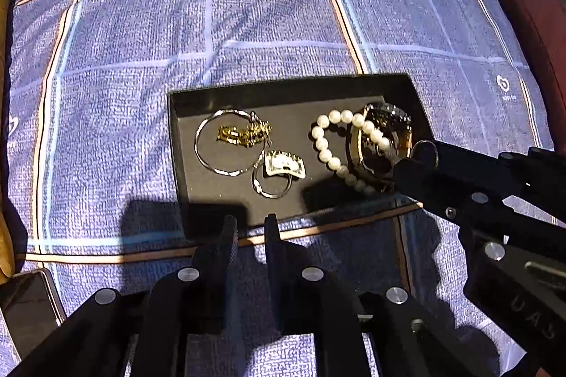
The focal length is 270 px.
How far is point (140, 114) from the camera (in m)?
0.21
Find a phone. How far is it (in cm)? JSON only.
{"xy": [35, 284], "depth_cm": 15.2}
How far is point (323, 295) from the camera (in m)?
0.07
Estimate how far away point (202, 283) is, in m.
0.08
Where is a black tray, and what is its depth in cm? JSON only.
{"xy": [291, 105], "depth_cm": 22.4}
